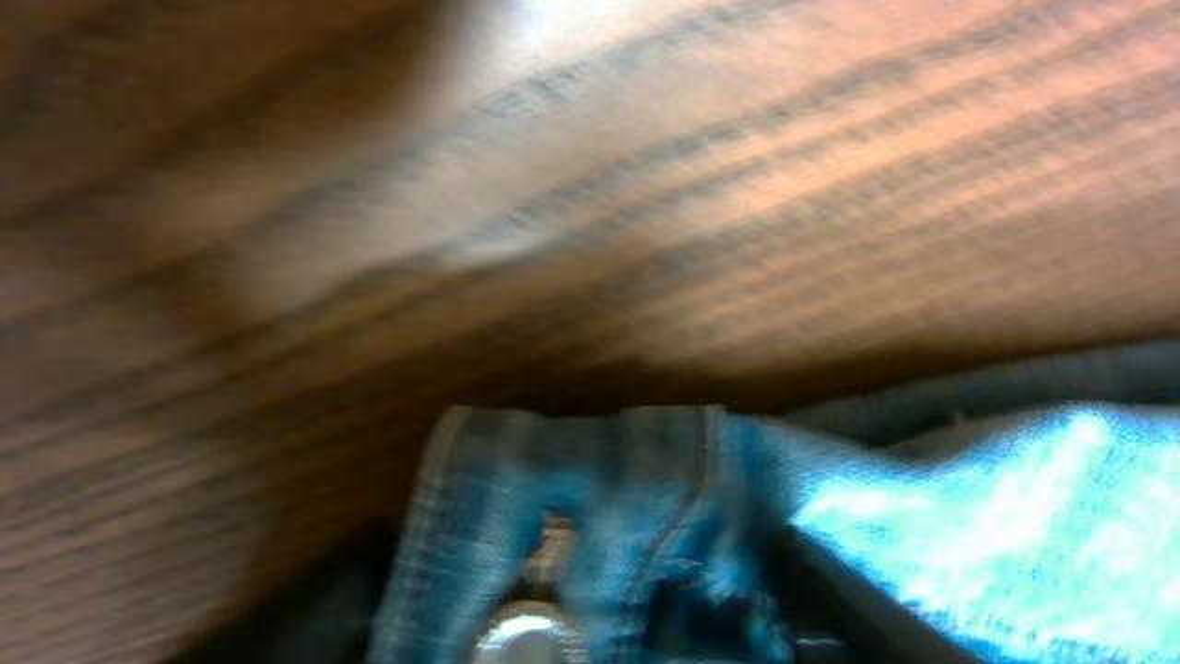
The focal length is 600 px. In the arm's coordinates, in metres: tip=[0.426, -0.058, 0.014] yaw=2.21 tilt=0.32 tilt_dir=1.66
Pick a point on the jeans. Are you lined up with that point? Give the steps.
Jeans: at (972, 489)
Going straight down, the gripper lands at: (585, 545)
Error right in the image ≈ 0.070 m
Error up in the image ≈ -0.001 m
Image right, in the arm's axes = (cos(yaw), sin(yaw)) = (cos(2.21), sin(2.21)) = (-0.597, 0.803)
Image up, in the arm's axes = (-sin(yaw), cos(yaw)) = (-0.803, -0.597)
Move = error right × image right + error up × image up = 0.070 × (-0.597, 0.803) + (-0.001) × (-0.803, -0.597) = (-0.041, 0.057) m
New position = tip + move = (0.426, -0.058) + (-0.041, 0.057) = (0.385, -0.001) m
Length of the move = √((-0.041)² + 0.057²) = 0.070 m
Lined up (within 0.02 m)? 0.070 ≥ 0.02, so no
